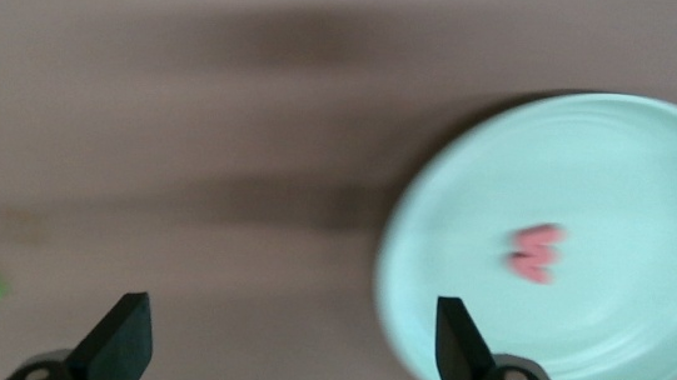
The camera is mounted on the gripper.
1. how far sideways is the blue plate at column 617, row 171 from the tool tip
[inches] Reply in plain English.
The side offset from the fingertips to the blue plate at column 617, row 171 works out to 6 in right.
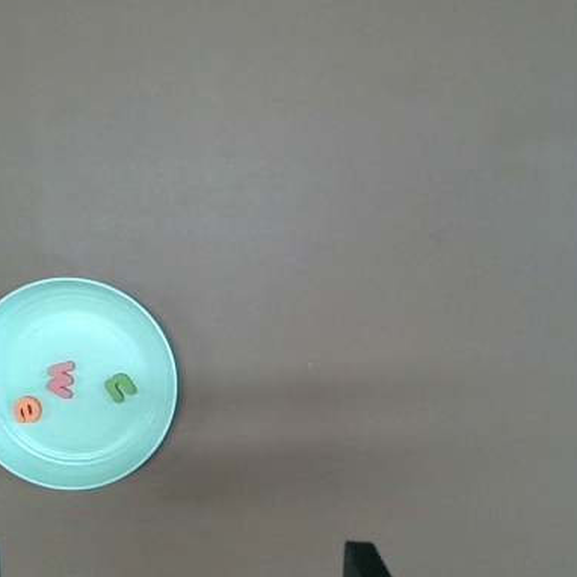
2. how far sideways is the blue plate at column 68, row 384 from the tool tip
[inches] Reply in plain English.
The side offset from the fingertips to the blue plate at column 68, row 384 works out to 5 in left.
